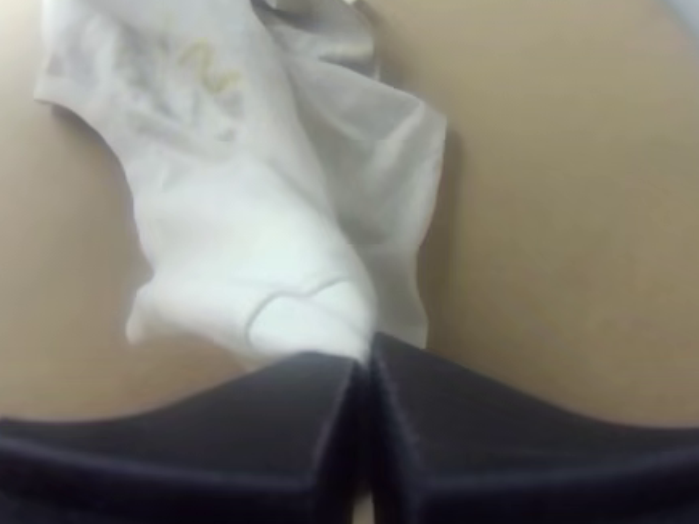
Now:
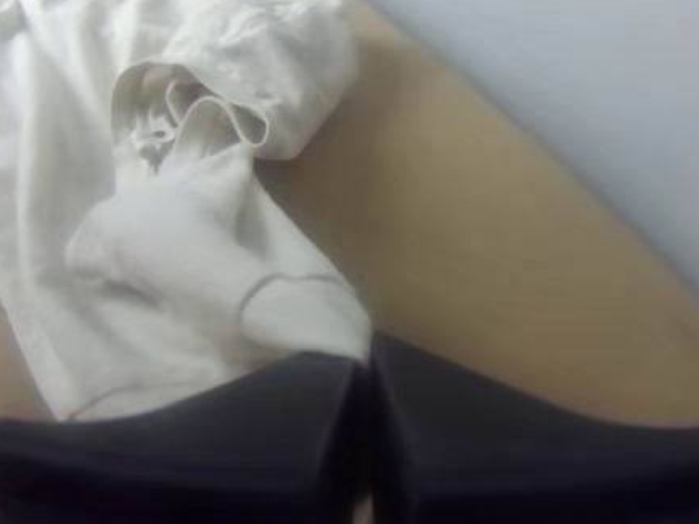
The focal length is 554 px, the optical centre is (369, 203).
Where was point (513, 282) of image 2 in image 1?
out of view
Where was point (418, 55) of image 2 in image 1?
out of view
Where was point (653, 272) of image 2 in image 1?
out of view
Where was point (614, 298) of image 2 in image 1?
out of view
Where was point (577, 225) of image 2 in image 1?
out of view
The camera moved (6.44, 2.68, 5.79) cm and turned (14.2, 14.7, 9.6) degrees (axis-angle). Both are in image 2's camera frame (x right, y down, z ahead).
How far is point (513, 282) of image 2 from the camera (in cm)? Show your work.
Same point in image 1: out of view, so can't triangulate
Depth ≈ 33.5 cm
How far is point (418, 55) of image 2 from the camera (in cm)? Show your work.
Same point in image 1: out of view, so can't triangulate
Depth ≈ 45.2 cm
